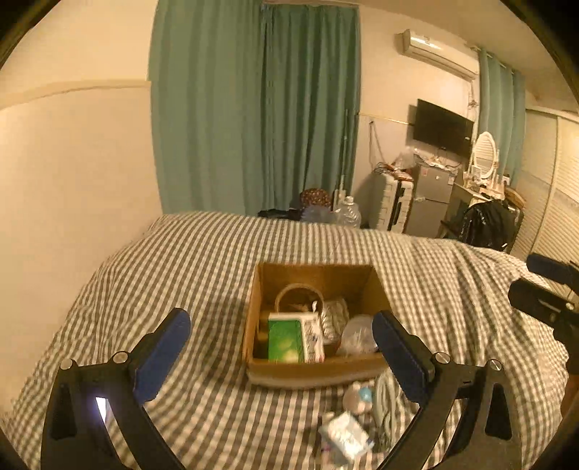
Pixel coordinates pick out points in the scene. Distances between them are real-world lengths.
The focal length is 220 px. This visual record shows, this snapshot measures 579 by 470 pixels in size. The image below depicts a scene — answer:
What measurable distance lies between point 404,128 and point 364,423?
2.269 m

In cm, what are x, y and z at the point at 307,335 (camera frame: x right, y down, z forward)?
(3.6, 12.3, 29.1)

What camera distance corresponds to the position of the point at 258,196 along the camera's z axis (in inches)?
83.32

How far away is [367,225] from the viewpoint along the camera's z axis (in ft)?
7.103

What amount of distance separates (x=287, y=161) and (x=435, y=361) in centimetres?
224.0

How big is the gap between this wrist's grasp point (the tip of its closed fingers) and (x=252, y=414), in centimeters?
22.8

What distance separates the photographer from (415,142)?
169.9 cm

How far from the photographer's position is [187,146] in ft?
2.920

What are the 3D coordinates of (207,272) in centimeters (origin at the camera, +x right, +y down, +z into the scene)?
(-16.6, 5.8, 48.2)

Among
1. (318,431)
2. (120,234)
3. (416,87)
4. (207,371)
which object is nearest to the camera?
(318,431)

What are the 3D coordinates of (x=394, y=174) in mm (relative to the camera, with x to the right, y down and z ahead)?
(950, -605, 1632)

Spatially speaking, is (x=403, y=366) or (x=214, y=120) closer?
(x=403, y=366)

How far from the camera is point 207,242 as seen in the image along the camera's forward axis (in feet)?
1.778

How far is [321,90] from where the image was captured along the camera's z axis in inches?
68.03

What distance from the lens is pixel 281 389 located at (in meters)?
0.287

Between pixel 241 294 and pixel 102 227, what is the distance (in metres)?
0.407

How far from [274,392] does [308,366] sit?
0.104 m

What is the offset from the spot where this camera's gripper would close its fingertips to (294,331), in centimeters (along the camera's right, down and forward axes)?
(1.8, 8.4, 16.5)

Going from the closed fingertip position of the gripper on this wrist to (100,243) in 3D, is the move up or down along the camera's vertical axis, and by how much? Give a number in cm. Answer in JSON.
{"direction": "up", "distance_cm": 4.3}

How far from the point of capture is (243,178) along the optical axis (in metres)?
1.617

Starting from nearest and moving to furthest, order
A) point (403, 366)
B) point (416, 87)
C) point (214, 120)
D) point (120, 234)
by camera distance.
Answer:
point (403, 366) → point (120, 234) → point (214, 120) → point (416, 87)

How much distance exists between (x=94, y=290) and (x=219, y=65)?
3.991 ft

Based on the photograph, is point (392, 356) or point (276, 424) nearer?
point (392, 356)

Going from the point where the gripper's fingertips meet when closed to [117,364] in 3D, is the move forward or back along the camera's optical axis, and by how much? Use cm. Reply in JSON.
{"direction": "back", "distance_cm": 7.6}

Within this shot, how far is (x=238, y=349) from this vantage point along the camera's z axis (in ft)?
1.114

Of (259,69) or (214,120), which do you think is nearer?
(214,120)

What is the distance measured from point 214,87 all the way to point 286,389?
129.0 cm
